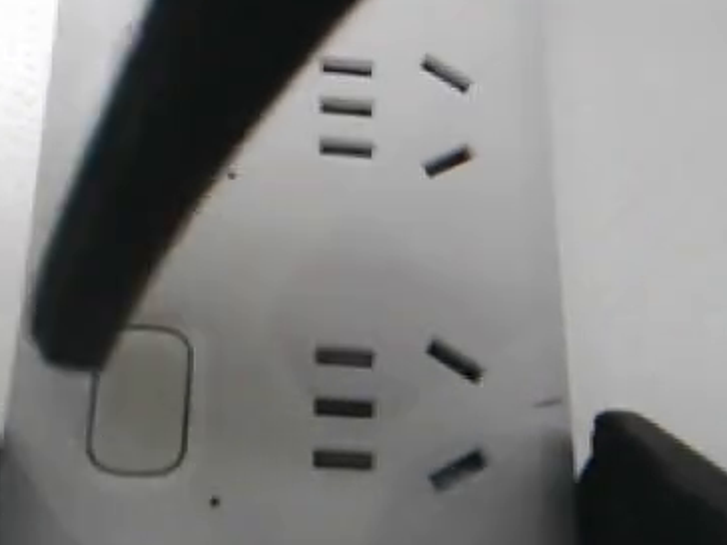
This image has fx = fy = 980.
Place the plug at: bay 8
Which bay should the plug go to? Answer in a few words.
Bay 8
Could you estimate how far the spot located at (136, 404) is from the camera (cm)? Digits only.
11.2
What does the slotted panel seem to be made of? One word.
Plastic
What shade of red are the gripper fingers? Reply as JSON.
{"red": false, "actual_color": "black"}
How far off is point (646, 338) from the spot located at (136, 404) (cm)? Digits only.
9.1
distance from camera to point (448, 0) (cm)? Digits only.
14.0
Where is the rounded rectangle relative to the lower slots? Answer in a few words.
To their left
